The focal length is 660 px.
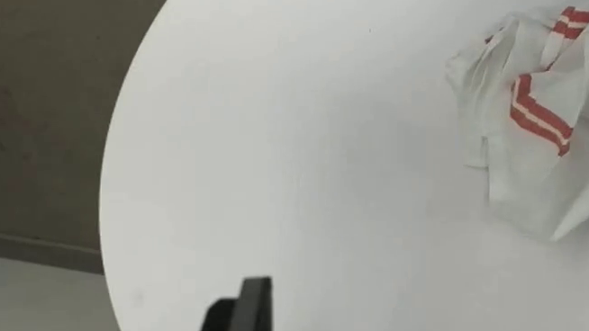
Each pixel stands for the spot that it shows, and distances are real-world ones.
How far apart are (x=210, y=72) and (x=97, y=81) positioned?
36.74 inches

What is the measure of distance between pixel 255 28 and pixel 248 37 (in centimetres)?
1.2

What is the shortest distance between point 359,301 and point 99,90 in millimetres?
1020

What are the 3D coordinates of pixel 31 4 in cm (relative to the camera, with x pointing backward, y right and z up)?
(-152.2, -57.3, 34.8)

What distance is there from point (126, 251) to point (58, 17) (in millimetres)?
903

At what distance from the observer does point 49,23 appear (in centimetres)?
152.6

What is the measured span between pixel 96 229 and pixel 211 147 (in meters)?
1.05

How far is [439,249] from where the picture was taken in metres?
0.68

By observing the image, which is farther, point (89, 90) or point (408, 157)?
point (89, 90)

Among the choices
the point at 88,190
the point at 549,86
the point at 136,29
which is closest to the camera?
the point at 549,86

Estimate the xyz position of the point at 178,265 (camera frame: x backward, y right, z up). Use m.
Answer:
(-0.771, -0.135, -0.118)

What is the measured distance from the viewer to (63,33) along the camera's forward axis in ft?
5.01

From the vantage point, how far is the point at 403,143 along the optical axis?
65.9cm

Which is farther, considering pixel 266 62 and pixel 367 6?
pixel 266 62

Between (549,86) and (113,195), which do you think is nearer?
(549,86)

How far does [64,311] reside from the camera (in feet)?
4.71

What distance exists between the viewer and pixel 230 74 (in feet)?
2.23

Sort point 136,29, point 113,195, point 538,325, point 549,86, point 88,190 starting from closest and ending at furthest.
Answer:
point 549,86
point 538,325
point 113,195
point 136,29
point 88,190

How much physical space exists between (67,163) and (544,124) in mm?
1345

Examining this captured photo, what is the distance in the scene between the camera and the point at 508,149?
1.899 feet

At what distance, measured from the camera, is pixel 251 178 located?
0.71m

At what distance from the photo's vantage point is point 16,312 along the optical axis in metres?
1.41

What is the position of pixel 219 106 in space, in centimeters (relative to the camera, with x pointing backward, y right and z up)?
(-69.6, -7.7, 6.0)
